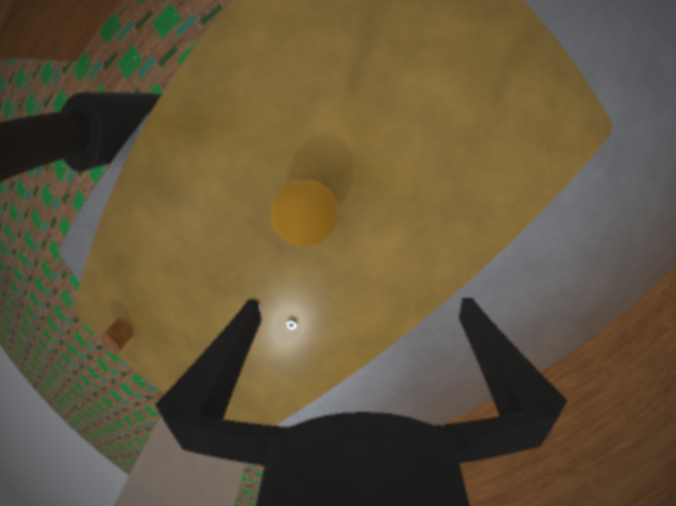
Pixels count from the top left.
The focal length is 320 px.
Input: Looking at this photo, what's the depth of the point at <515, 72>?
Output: Somewhere near 21.8cm.
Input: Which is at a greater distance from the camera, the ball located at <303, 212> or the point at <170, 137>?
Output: That would be the point at <170, 137>.
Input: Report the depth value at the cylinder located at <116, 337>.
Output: About 34.5cm.
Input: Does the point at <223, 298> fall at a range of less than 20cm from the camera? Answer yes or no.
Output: No
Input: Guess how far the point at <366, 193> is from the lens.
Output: The point at <366, 193> sits about 27.7cm away.
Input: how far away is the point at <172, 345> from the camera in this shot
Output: About 37.9cm from the camera.
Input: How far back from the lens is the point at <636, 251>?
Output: Depth: 27.3cm.
